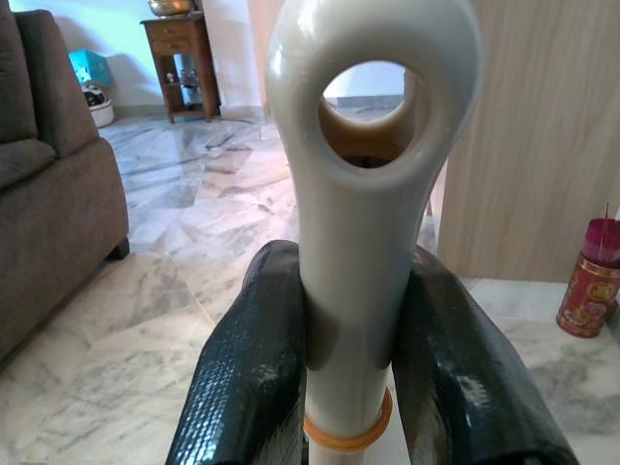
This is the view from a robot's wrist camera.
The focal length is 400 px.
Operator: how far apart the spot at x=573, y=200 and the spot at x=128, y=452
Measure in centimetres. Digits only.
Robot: 126.3
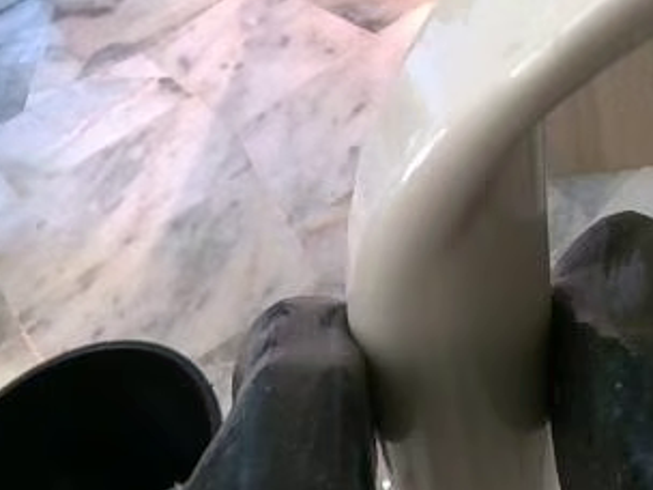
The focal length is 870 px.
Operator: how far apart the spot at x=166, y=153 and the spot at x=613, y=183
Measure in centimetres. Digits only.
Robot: 76.1
